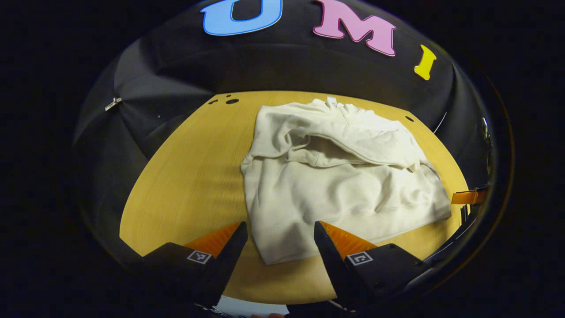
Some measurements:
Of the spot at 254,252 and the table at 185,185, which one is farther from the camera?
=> The table at 185,185 is more distant.
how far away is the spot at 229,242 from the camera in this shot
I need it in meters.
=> Roughly 0.090m from the viewpoint.
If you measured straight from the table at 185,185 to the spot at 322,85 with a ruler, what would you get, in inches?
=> That's roughly 24.7in.
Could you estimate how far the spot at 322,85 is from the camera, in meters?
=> It's 0.513m away.
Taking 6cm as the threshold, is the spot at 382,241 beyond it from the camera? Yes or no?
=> yes
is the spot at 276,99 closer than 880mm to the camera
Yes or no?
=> yes
